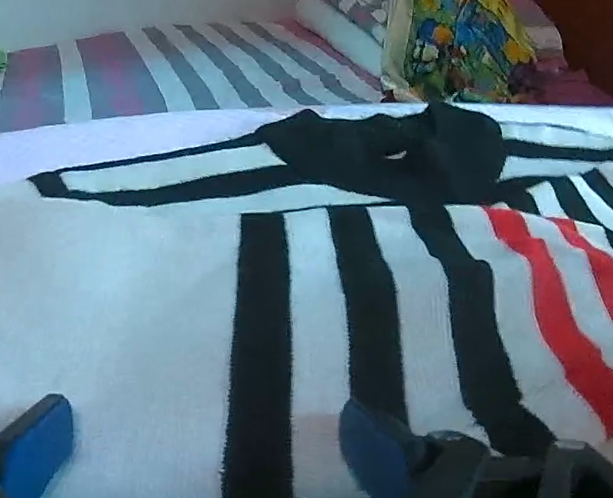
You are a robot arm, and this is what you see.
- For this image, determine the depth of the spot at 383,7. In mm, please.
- 1303 millimeters
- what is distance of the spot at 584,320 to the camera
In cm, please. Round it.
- 20 centimeters
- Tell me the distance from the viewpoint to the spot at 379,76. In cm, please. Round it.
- 126 centimeters
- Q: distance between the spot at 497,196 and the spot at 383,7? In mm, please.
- 1174 millimeters
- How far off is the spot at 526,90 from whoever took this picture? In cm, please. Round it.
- 125 centimeters
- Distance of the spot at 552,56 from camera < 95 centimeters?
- No
